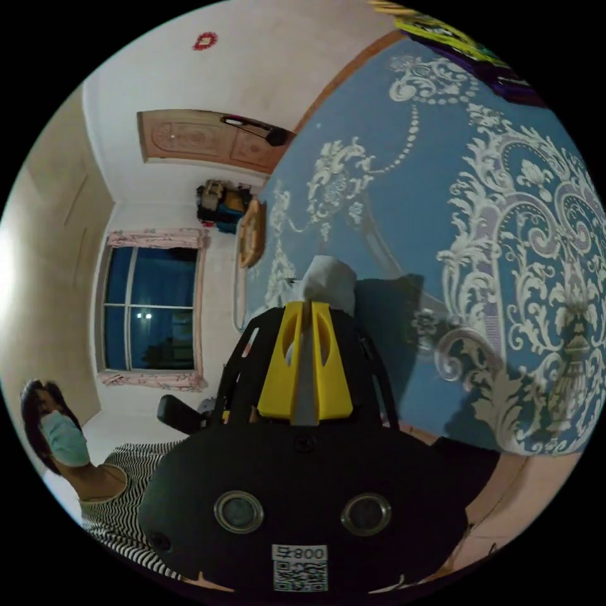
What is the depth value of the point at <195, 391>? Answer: 342 cm
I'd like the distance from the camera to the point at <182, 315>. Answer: 359 cm
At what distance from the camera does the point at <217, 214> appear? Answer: 330 cm
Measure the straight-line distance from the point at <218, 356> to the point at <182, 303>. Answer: 152 cm
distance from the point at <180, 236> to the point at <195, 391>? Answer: 363 cm
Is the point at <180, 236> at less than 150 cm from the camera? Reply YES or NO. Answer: NO
